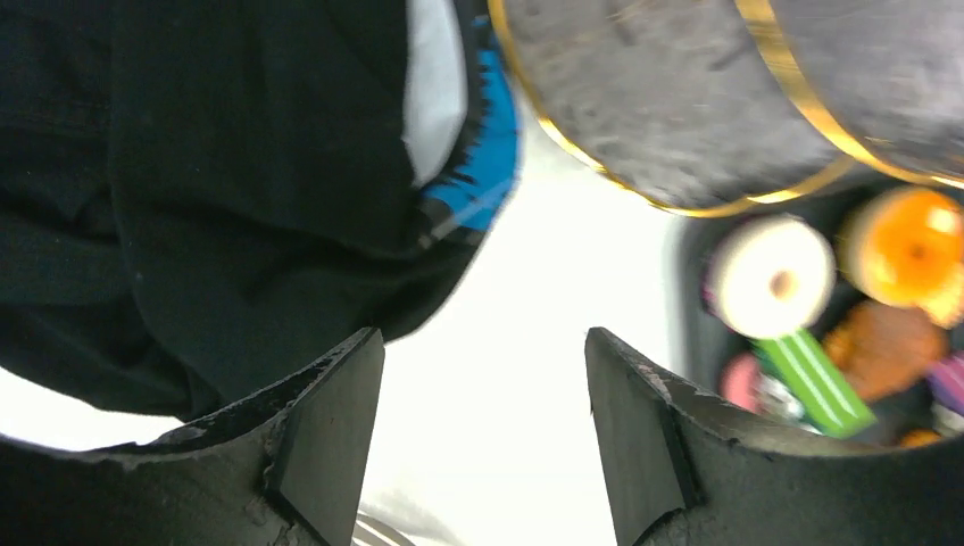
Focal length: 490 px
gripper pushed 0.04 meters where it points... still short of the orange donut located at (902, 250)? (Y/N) Y.
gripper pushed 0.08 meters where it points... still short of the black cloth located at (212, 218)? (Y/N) N.
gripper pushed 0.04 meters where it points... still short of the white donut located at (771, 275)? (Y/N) Y.
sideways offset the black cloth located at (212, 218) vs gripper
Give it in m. left by 0.089
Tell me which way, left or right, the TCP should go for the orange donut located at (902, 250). right
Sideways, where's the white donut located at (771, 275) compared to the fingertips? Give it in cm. right by 15.7
